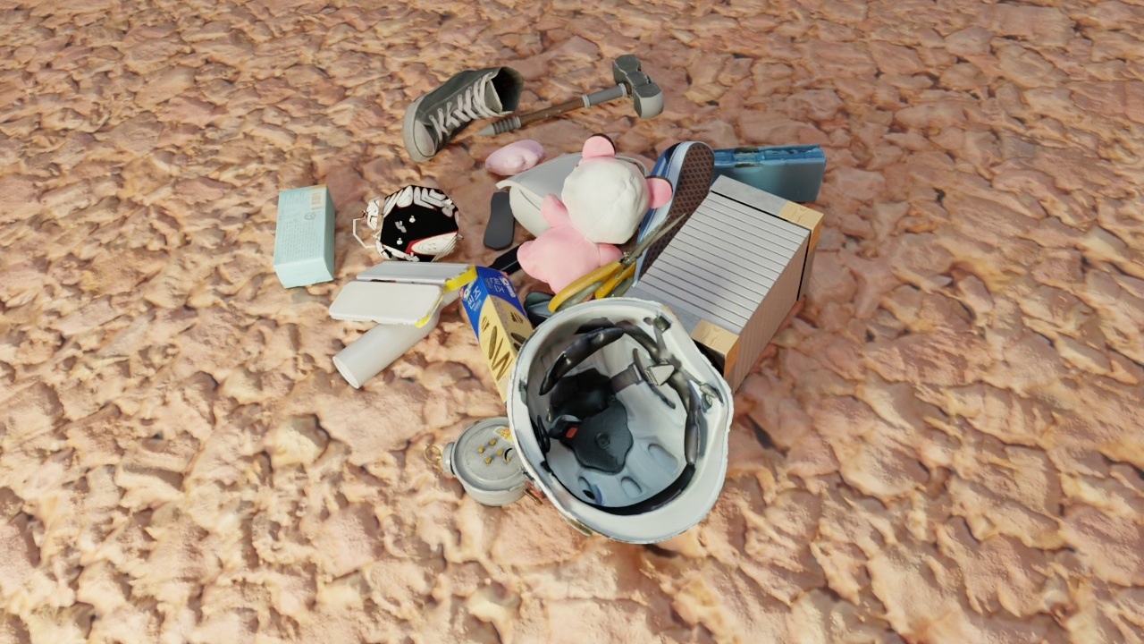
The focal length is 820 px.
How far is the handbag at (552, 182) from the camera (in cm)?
124.0
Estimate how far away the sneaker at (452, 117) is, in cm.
135.7
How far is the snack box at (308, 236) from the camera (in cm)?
123.7
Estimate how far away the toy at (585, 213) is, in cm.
109.4
